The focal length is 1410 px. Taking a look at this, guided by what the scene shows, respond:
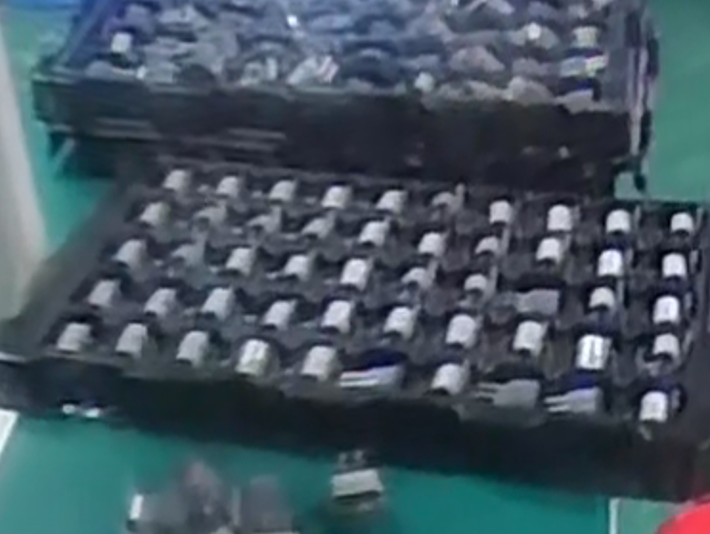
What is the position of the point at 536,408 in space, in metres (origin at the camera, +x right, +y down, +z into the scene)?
(0.084, 0.066, 0.655)

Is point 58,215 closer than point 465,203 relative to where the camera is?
No

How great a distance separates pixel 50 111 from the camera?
887 mm

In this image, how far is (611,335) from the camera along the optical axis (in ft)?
2.292

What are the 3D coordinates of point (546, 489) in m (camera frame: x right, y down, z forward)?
(0.089, 0.103, 0.654)

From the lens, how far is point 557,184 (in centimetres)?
82.5

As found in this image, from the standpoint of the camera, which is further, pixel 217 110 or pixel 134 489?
pixel 217 110

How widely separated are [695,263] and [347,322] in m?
0.184

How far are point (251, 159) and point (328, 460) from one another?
25.3 centimetres

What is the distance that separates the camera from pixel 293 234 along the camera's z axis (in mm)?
810

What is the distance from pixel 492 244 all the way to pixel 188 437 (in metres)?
0.203

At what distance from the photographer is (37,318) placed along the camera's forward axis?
2.431ft

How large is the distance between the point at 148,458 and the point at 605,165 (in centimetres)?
32.5

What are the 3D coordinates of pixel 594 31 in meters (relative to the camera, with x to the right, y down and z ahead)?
(0.154, -0.151, 0.912)

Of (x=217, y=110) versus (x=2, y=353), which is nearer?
(x=2, y=353)

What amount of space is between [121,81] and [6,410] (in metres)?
0.237

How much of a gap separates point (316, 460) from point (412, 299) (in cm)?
11.2

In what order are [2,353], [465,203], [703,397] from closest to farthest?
[703,397] → [2,353] → [465,203]

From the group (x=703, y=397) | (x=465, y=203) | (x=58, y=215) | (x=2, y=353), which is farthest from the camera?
(x=58, y=215)

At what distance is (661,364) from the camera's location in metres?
0.680

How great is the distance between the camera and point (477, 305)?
72.9 cm

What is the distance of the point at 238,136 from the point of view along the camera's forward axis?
2.826 feet

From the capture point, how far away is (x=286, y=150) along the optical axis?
0.856 metres
